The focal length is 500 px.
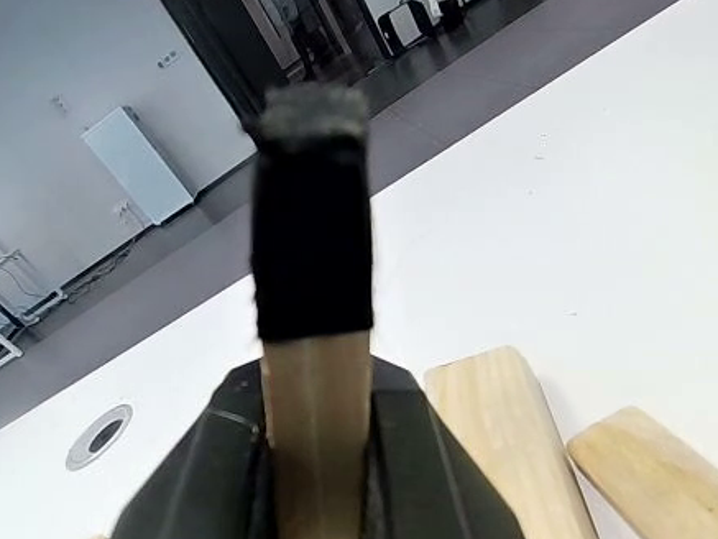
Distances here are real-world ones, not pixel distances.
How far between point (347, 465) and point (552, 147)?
0.308m

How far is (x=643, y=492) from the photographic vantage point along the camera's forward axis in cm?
11.4

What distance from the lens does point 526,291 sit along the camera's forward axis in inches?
8.97

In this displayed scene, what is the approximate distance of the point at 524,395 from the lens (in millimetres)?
153

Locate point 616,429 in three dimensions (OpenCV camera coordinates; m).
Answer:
(0.067, 0.042, 0.131)

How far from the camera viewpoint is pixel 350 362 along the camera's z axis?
0.061 m

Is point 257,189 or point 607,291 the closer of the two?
point 257,189

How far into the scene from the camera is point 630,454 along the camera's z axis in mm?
124

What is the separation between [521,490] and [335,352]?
9.2 centimetres

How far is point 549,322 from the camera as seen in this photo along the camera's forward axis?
0.665ft

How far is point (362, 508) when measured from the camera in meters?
0.066

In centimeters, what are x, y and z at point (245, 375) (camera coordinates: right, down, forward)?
(-1.8, 1.7, 7.6)

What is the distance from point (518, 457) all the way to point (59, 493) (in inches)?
12.04

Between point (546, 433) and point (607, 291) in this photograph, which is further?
point (607, 291)

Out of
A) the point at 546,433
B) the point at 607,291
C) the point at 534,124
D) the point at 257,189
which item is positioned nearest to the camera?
the point at 257,189

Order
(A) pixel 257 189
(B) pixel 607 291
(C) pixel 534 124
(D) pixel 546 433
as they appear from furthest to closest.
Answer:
(C) pixel 534 124, (B) pixel 607 291, (D) pixel 546 433, (A) pixel 257 189

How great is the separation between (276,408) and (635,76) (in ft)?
1.227

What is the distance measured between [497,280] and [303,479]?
19.7cm

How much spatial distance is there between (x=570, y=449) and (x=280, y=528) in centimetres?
9.5

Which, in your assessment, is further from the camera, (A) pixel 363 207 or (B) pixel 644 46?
(B) pixel 644 46

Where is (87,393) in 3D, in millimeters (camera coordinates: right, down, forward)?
(-245, 112, 426)

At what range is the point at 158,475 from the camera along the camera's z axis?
0.194 ft

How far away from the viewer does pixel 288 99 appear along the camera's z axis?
0.059 m
